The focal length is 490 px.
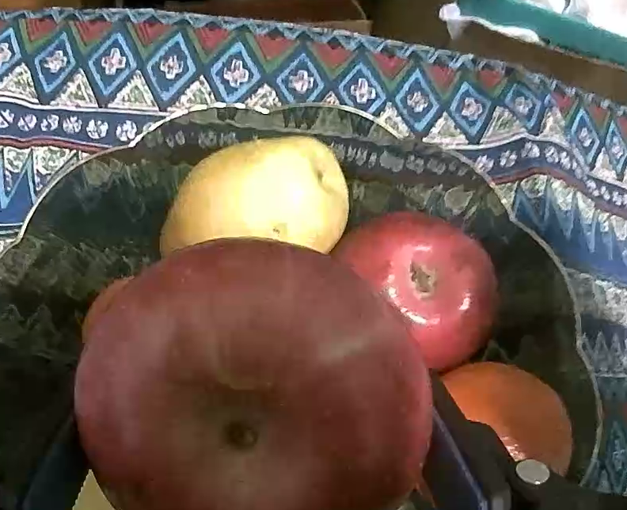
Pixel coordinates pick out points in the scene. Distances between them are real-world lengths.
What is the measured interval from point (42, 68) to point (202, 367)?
0.804 ft

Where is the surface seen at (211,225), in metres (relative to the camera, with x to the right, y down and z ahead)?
(-0.035, -0.010, 0.166)

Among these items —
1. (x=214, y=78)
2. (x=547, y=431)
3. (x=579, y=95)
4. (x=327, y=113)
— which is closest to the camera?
(x=547, y=431)

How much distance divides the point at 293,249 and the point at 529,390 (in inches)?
4.48

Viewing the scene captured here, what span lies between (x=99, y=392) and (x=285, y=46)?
24.0cm

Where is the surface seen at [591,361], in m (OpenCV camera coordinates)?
(0.141, 0.053, 0.212)

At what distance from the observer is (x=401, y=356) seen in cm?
8.4

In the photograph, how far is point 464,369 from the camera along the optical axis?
166 mm

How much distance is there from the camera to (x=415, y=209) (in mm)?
209

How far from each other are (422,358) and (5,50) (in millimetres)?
279

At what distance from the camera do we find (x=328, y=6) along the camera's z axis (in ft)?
2.081

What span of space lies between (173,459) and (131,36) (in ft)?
0.811

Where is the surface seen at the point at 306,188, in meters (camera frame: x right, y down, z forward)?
(-0.002, -0.023, 0.169)

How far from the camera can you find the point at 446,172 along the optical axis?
8.12 inches

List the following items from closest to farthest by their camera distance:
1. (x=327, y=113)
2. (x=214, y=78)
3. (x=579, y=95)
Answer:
(x=327, y=113) < (x=214, y=78) < (x=579, y=95)

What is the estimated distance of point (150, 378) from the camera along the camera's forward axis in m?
0.074

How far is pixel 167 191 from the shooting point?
19.5cm

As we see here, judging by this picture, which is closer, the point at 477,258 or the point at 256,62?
the point at 477,258

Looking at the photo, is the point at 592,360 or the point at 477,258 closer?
the point at 477,258

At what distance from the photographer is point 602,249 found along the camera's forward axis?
0.842 ft

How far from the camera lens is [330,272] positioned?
8.8 cm

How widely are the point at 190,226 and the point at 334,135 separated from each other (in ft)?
0.257

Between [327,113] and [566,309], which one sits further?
[327,113]
